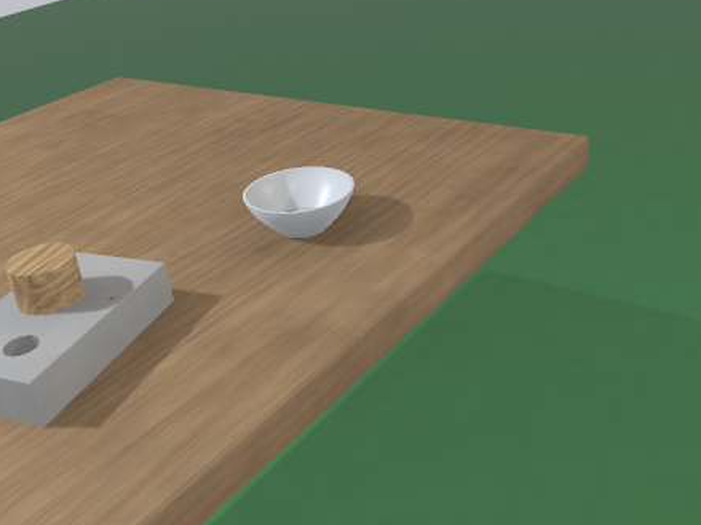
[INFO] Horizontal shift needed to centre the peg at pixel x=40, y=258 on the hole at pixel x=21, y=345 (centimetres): 5.1
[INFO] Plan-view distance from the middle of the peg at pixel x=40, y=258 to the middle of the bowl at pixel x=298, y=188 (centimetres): 19.0
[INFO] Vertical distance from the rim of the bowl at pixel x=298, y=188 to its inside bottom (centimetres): 2.5
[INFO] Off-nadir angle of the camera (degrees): 61
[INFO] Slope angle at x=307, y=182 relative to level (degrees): 58
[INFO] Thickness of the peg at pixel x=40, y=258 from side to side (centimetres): 4.0
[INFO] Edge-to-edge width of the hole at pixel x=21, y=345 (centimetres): 2.0
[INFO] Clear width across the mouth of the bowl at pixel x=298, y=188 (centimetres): 7.7
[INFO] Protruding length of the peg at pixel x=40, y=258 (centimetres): 2.7
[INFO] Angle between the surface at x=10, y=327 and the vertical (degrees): 90
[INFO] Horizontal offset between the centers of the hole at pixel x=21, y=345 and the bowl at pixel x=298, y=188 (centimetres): 22.6
